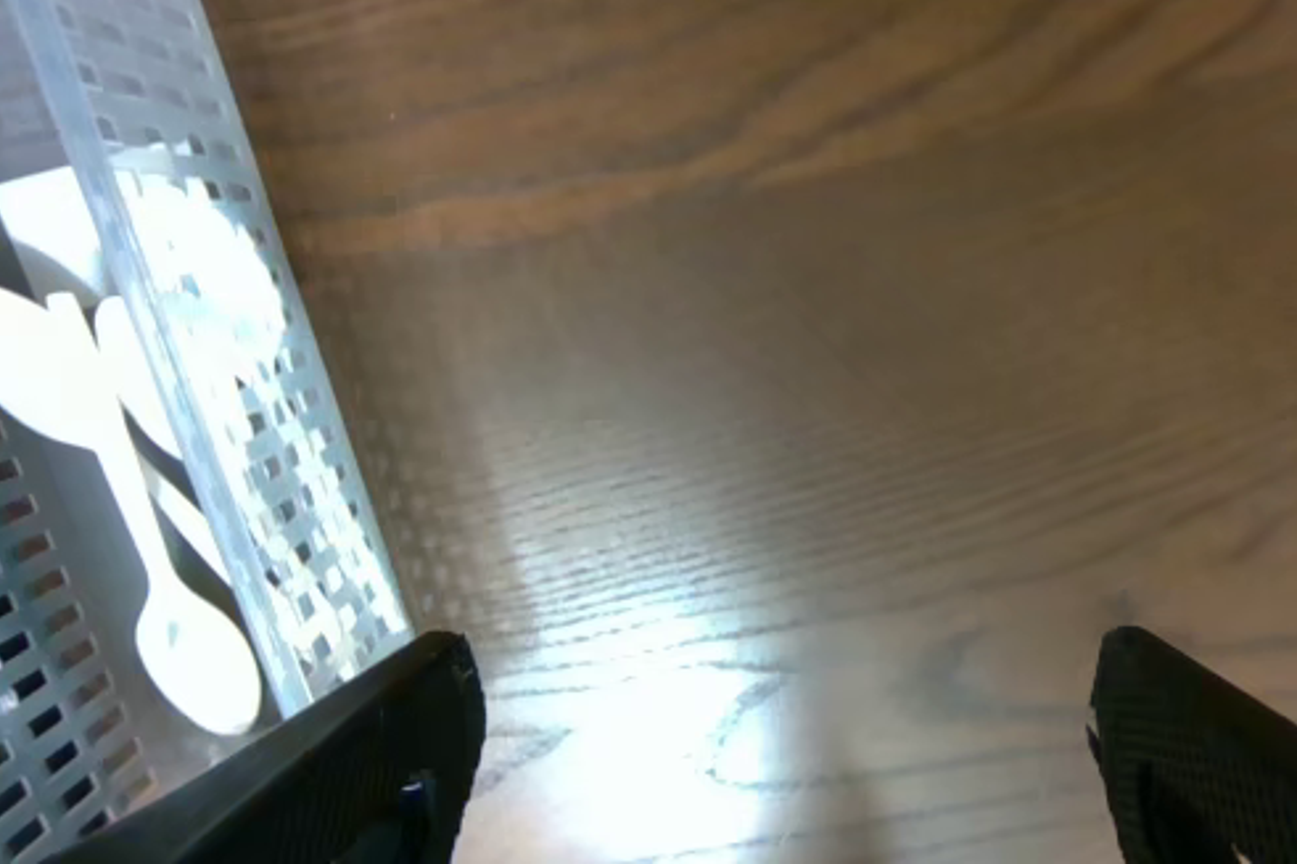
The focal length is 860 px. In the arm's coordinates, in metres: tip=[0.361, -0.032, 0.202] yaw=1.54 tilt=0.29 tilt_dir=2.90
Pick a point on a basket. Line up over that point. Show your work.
Basket: at (186, 257)
Where the gripper would land: (735, 396)
Gap right in the picture ≈ -0.150 m
Gap up in the picture ≈ 0.047 m
Picture right, in the arm's axes = (cos(yaw), sin(yaw)) = (cos(1.54), sin(1.54)) = (0.031, 1.000)
Picture up, in the arm's axes = (-sin(yaw), cos(yaw)) = (-1.000, 0.031)
Move = gap right * picture right + gap up * picture up = -0.150 * (0.031, 1.000) + 0.047 * (-1.000, 0.031) = (-0.052, -0.149) m
New position = tip + move = (0.361, -0.032) + (-0.052, -0.149) = (0.309, -0.181) m
Distance to move = sqrt((-0.052)^2 + (-0.149)^2) = 0.158 m
Lined up to begin with (within 0.02 m)? 0.158 >= 0.02, so no
